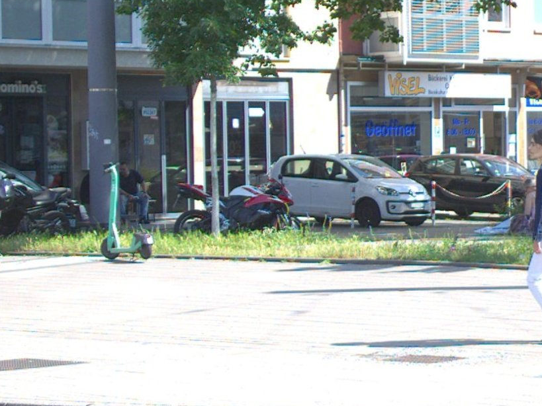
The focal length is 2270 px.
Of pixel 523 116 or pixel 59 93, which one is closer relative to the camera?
pixel 59 93

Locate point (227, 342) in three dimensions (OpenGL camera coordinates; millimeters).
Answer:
(-348, -1115, -18298)

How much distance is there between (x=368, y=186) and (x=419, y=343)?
90.3ft

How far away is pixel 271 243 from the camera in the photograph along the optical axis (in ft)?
93.4

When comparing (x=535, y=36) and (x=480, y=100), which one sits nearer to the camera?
(x=535, y=36)

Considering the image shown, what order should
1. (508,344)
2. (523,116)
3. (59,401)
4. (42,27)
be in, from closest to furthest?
(59,401)
(508,344)
(42,27)
(523,116)

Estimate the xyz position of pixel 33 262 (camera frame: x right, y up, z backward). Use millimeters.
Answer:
(-2813, -703, -27042)

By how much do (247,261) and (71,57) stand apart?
18936 millimetres

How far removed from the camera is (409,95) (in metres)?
61.6

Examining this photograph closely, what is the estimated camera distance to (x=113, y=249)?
28504mm

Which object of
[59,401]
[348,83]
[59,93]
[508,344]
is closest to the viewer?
[59,401]

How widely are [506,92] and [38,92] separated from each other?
1425 centimetres

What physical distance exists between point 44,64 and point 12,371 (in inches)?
1201

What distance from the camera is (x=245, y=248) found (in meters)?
27.3

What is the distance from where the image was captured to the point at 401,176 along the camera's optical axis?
45.3m

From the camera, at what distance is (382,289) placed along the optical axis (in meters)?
22.2

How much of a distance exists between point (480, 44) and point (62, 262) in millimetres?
28180

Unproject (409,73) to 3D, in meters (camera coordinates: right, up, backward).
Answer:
(3.25, 3.04, -53.36)

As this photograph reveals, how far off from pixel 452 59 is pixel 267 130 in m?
6.49

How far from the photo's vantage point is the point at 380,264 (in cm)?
2499

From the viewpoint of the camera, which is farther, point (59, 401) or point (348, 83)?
point (348, 83)

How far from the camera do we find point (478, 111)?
203ft

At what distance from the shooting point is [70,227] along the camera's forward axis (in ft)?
103
